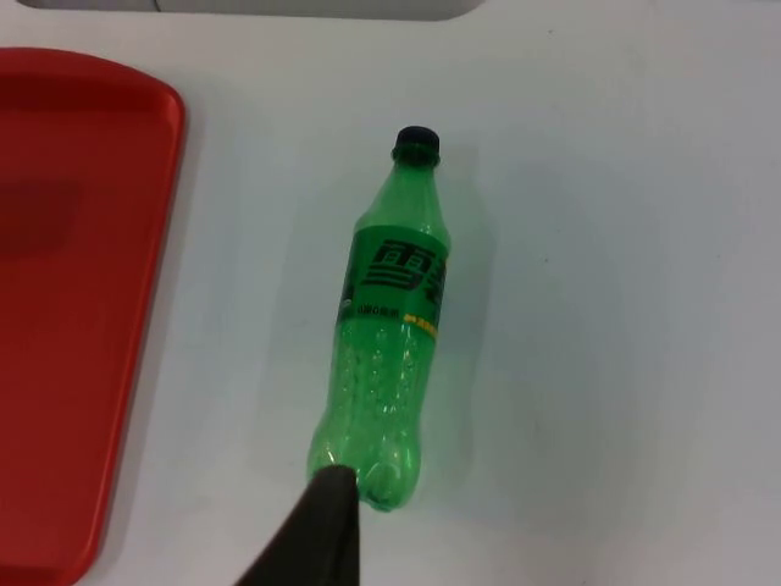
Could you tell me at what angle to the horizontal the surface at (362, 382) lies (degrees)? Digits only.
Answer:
12
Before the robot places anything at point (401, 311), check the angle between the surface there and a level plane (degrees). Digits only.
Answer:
20
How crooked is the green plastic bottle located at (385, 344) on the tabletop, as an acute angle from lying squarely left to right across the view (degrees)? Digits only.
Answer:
80
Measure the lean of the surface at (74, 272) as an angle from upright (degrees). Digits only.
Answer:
90
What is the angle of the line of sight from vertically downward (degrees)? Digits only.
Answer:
25
